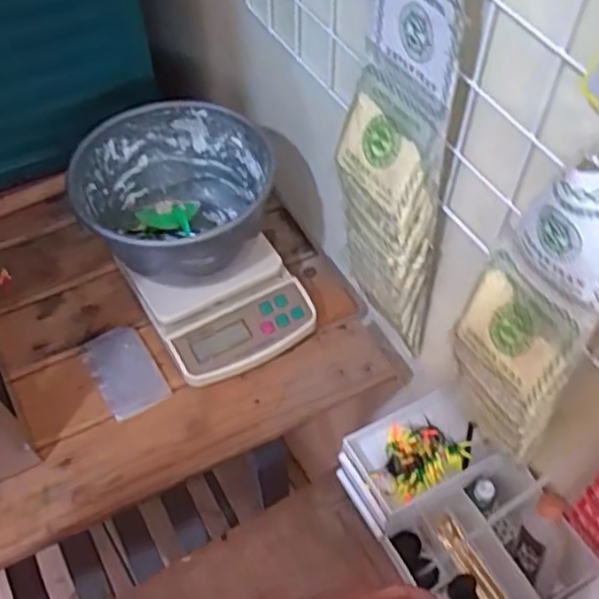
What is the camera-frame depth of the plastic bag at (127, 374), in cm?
72.5
